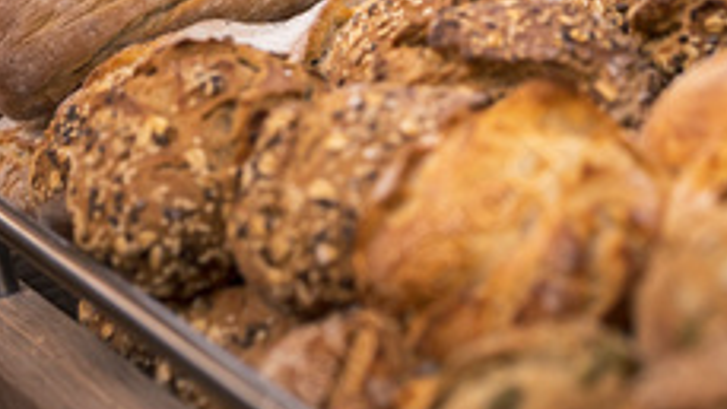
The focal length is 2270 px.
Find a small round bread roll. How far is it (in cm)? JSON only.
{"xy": [509, 220], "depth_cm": 62.7}
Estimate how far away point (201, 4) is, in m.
0.82
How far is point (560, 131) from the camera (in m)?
0.64
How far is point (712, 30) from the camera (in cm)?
72.5
